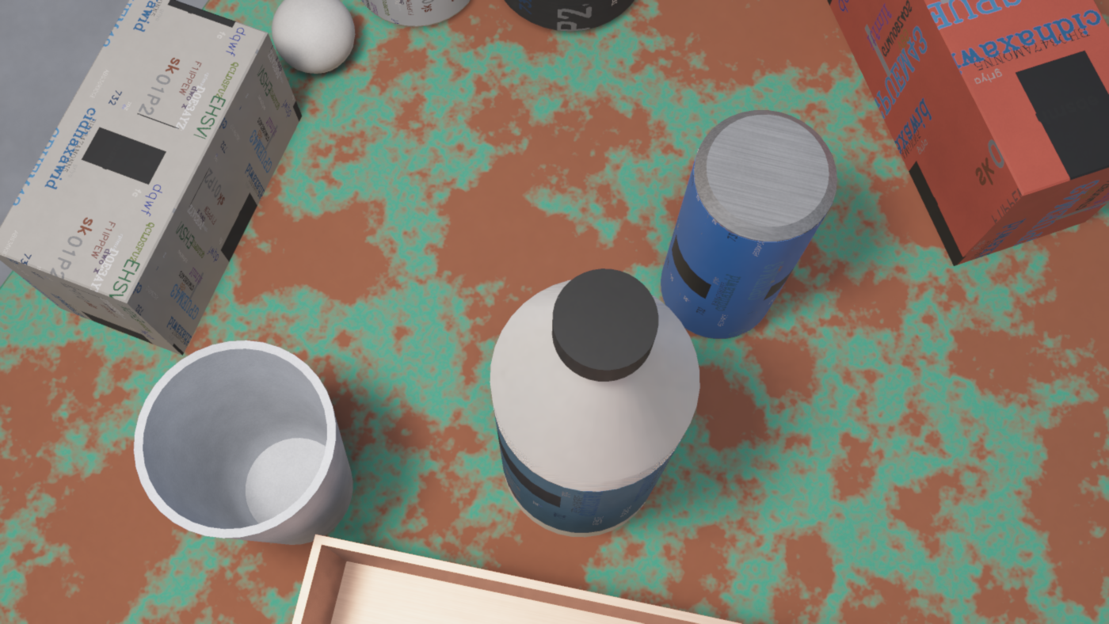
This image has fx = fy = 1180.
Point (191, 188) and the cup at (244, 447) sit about 4.4 inches from each other.
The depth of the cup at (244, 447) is 20.2 inches.
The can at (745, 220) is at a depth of 16.8 inches.
